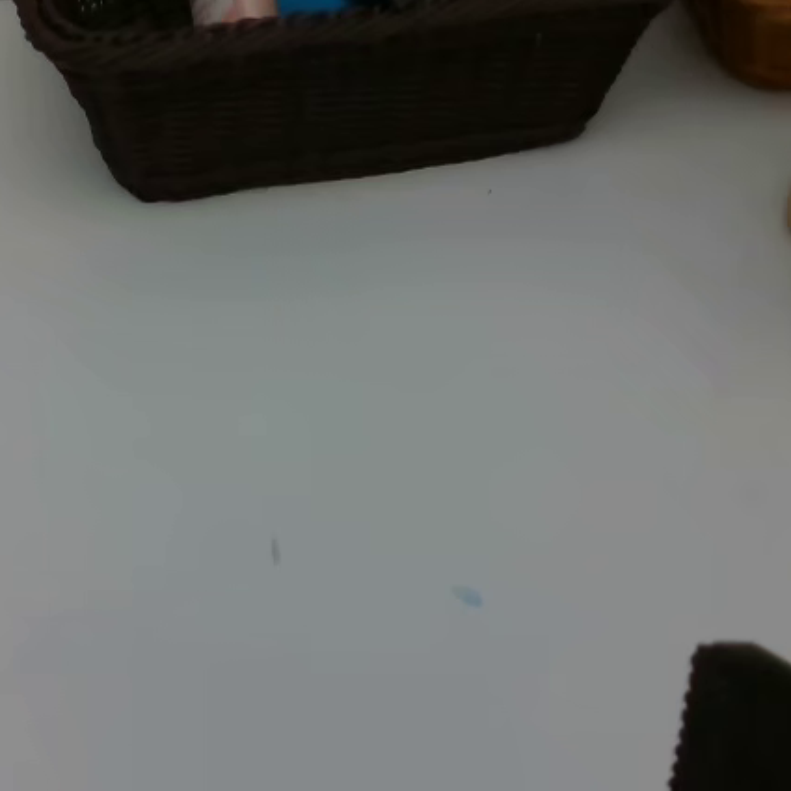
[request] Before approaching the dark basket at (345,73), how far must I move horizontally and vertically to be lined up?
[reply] Right: 3.5 cm and up: 1.9 cm
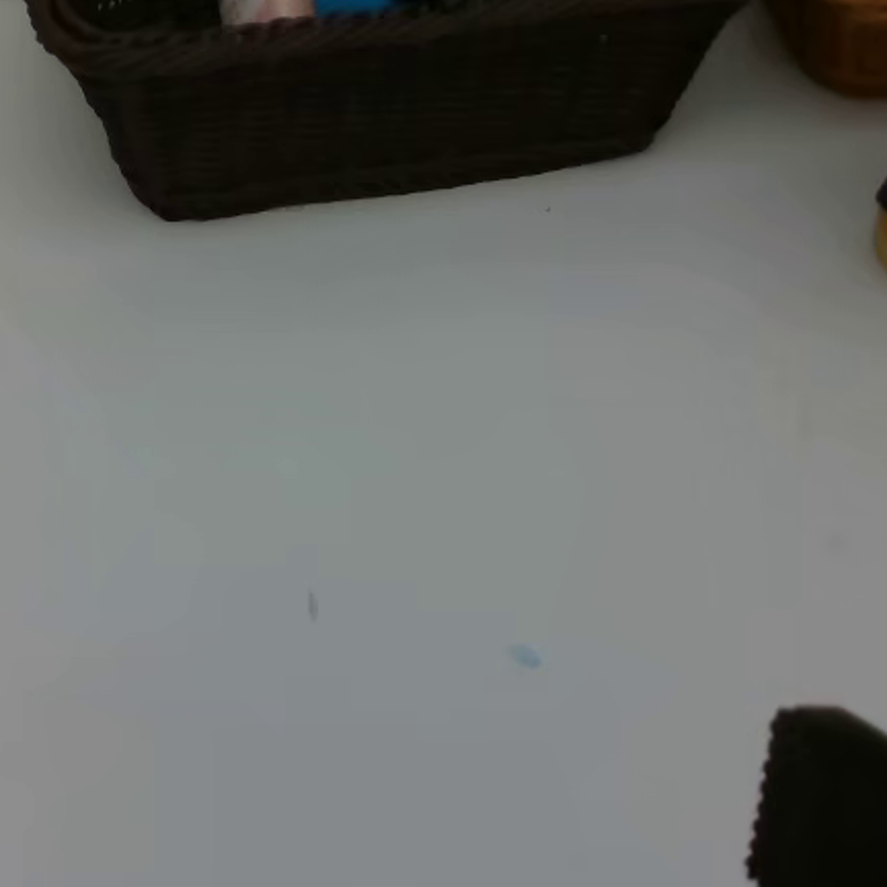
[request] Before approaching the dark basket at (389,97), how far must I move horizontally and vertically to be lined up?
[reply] Right: 3.6 cm and up: 1.1 cm
